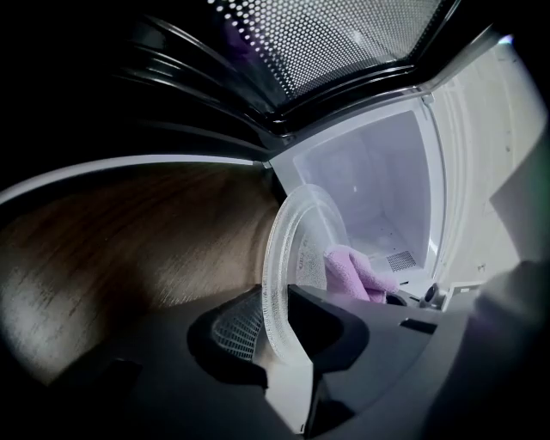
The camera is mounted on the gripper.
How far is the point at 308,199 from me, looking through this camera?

~146 mm

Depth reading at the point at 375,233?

~325 mm

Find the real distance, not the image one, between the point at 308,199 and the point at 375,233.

~317 mm

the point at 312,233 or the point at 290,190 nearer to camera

The point at 312,233

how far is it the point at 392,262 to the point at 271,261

~297 mm

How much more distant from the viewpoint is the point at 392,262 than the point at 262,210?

~70 mm

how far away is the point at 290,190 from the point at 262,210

~58 mm

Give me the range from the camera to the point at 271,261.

~108 mm

